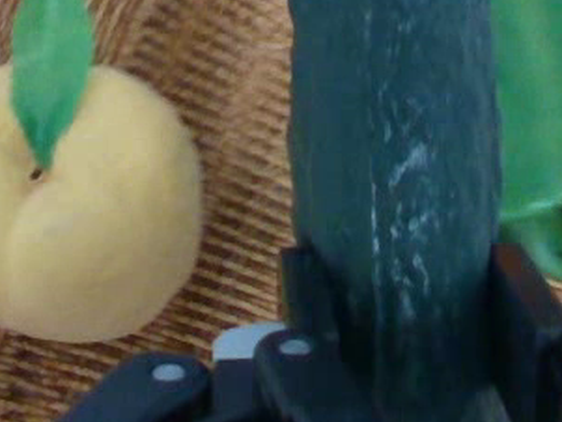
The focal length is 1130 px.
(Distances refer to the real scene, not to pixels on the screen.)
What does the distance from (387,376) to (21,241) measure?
14.5cm

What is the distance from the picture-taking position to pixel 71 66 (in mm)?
290

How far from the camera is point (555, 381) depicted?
0.143 metres

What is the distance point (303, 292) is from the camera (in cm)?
16.3

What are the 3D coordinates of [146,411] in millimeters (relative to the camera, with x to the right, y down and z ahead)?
(-15, 22, 123)

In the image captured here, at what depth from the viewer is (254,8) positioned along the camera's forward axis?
0.367m

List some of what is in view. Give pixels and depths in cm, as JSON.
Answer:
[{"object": "leaf", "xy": [53, 56], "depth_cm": 28.8}]

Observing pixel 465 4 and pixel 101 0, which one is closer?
pixel 465 4

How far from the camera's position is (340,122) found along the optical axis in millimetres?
168

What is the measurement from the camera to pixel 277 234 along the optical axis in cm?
35.1

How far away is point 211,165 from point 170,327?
5.3cm

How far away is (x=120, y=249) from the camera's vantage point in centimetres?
28.7

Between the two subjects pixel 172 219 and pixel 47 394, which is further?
pixel 47 394

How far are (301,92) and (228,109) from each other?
187 millimetres

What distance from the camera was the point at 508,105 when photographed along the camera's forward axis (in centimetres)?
29.5

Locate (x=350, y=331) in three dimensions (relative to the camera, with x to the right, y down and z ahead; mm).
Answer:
(10, 18, 169)

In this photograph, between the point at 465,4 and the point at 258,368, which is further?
the point at 465,4

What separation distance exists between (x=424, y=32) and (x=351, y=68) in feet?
0.038
